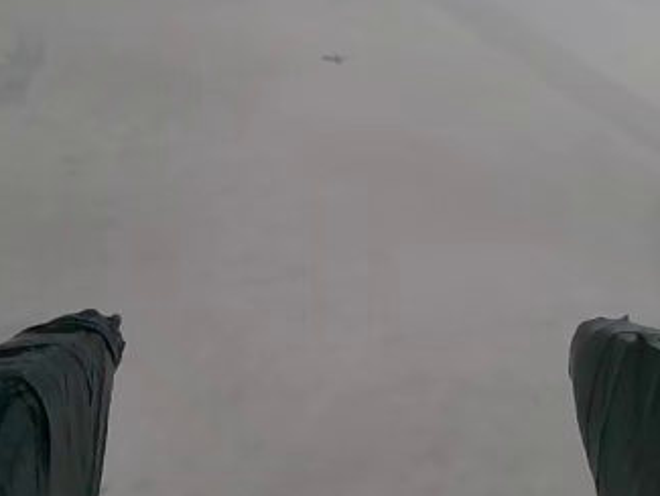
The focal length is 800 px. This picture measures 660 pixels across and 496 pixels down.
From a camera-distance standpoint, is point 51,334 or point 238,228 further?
point 238,228

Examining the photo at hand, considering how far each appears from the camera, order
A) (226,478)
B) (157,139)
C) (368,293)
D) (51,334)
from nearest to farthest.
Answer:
(51,334) → (226,478) → (368,293) → (157,139)

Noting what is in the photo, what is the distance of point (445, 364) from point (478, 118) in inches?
4.79

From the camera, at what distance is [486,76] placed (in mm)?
319

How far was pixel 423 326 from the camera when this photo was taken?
211 mm

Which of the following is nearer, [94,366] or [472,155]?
[94,366]

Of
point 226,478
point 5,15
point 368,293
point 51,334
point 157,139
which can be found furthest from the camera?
point 5,15

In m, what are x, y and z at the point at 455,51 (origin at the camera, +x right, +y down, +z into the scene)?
(0.051, -0.080, 0.334)

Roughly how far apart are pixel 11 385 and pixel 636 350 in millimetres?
64

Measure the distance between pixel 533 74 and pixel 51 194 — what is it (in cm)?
19.4

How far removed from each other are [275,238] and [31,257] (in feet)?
0.22

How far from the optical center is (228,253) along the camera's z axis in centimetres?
22.4

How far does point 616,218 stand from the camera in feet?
0.85

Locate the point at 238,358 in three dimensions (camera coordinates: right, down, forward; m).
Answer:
(-0.023, 0.027, 0.195)

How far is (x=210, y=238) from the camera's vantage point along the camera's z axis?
0.23 metres

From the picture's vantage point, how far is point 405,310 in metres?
0.21

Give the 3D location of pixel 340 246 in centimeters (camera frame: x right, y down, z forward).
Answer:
(0.3, 0.0, 23.1)

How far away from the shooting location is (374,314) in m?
0.21

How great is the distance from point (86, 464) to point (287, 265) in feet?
0.46

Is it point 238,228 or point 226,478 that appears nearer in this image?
point 226,478

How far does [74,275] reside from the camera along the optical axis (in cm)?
21.0

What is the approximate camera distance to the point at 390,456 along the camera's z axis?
17.8 centimetres

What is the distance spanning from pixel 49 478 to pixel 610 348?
0.204ft
